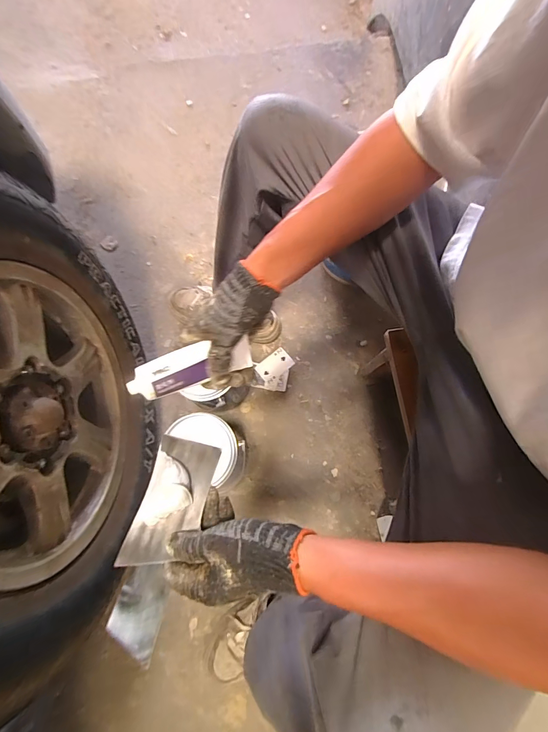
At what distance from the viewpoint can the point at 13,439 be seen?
0.443 meters

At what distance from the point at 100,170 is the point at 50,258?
714 mm

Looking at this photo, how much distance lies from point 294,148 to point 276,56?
103.1 cm

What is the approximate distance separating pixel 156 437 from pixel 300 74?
3.923 ft

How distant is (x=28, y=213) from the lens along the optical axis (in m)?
0.465

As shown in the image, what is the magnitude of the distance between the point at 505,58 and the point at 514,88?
21 mm

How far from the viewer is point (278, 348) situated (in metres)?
0.849

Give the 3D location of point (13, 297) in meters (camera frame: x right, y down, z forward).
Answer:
(-0.352, -0.092, 0.464)

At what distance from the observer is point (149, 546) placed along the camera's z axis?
1.103 feet

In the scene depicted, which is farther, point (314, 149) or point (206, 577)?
point (314, 149)

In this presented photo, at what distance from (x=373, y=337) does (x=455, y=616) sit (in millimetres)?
640

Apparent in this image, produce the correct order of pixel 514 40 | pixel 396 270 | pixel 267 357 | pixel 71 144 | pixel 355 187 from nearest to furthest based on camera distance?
pixel 514 40, pixel 355 187, pixel 396 270, pixel 267 357, pixel 71 144

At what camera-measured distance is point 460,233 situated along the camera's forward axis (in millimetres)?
414

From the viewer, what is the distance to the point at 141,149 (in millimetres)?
1076

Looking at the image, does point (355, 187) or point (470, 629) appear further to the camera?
point (355, 187)

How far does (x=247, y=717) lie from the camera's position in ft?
2.043

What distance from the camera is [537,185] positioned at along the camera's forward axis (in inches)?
9.65

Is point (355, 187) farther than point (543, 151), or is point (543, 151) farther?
point (355, 187)

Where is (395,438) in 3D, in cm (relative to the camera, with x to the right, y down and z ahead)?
(26.4, 15.7, 74.6)

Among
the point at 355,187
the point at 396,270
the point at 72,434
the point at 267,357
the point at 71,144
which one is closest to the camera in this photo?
the point at 355,187

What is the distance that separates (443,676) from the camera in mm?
269

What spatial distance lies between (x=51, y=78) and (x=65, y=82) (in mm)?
117

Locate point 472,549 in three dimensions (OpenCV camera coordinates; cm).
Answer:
(16.4, 15.1, 28.4)
